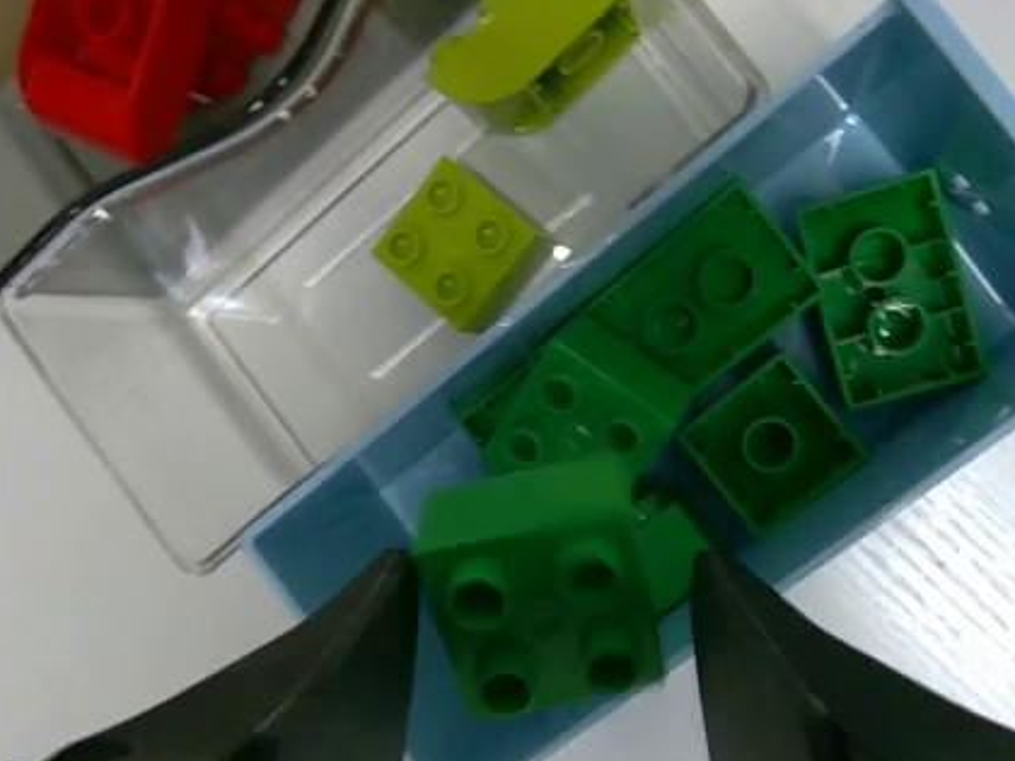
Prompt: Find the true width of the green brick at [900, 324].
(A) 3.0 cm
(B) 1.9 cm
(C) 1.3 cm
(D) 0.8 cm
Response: (A)

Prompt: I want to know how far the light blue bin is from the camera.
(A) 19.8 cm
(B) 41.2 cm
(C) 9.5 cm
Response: (A)

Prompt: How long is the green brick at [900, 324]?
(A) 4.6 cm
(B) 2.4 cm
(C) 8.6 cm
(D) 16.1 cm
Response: (A)

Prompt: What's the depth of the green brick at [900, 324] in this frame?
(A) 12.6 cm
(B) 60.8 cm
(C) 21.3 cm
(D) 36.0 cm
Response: (C)

